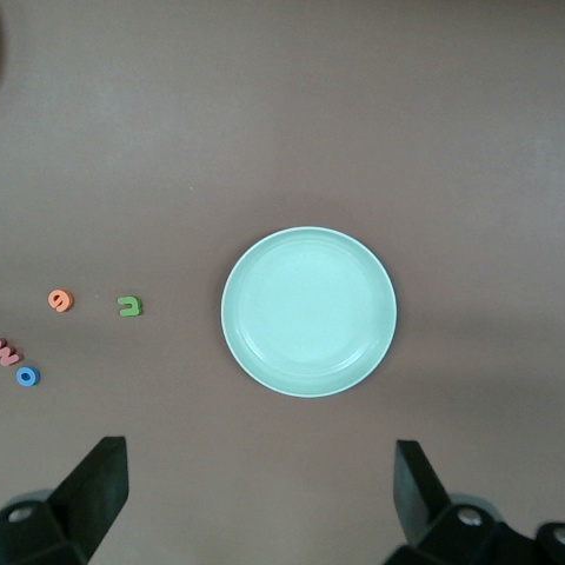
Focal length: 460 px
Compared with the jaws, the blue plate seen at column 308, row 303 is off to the right.
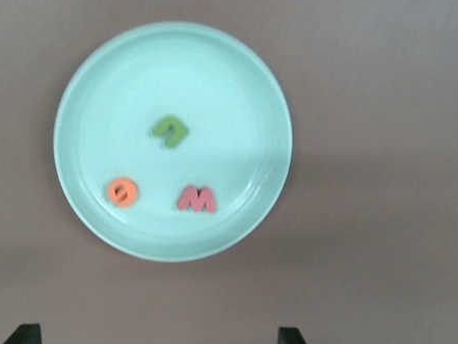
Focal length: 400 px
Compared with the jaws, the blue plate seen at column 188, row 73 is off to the right.
